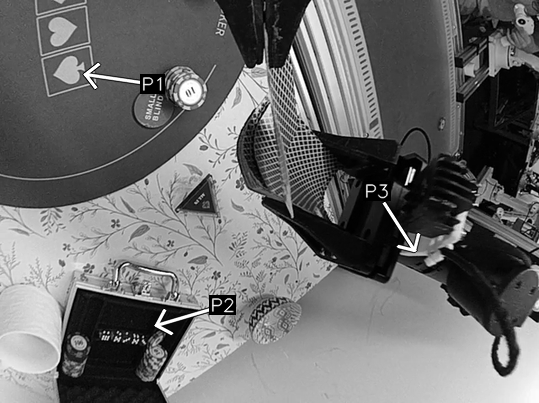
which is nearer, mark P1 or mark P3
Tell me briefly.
It's mark P3.
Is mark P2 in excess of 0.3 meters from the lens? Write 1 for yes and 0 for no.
1
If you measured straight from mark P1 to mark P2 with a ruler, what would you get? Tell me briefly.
Estimated: 0.377 meters.
